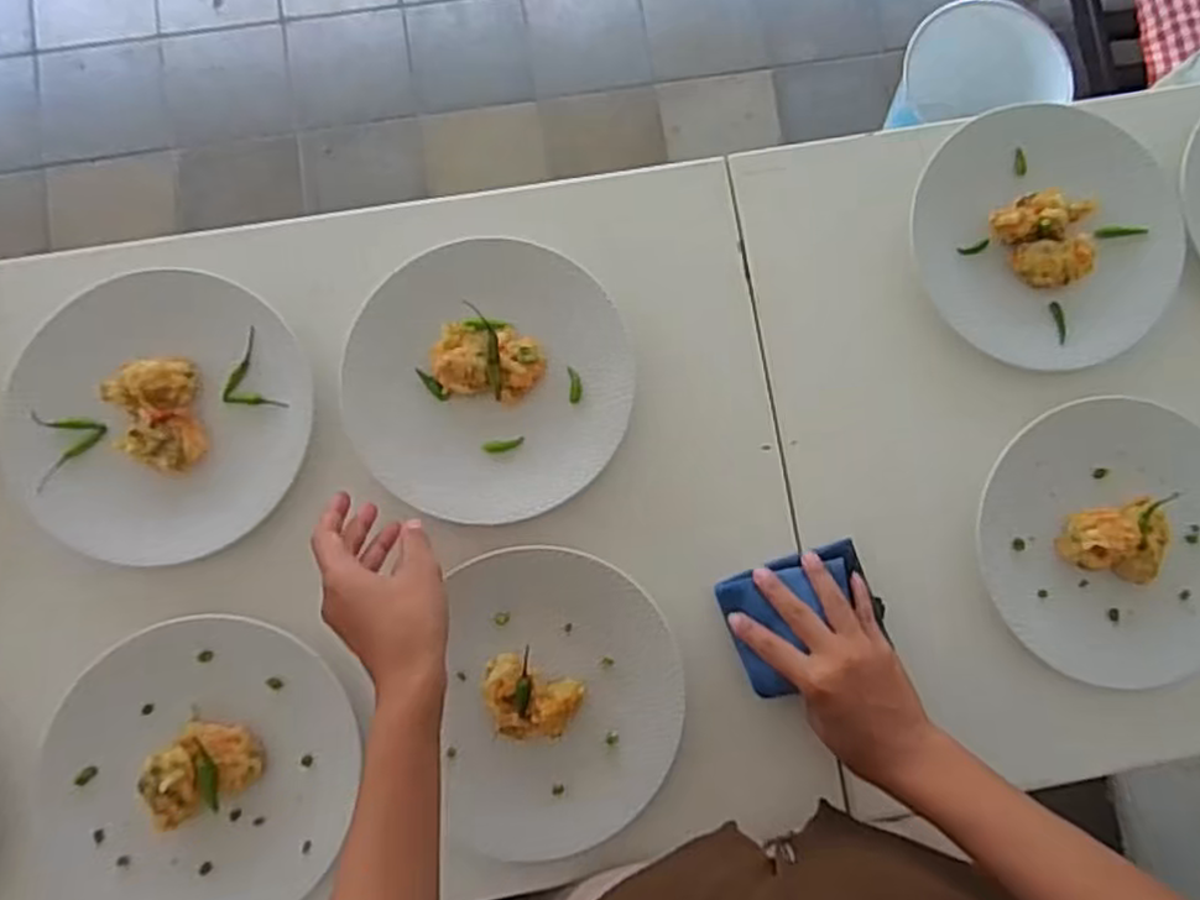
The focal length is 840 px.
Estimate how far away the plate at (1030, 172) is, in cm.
63.3
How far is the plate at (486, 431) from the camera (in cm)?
60.4
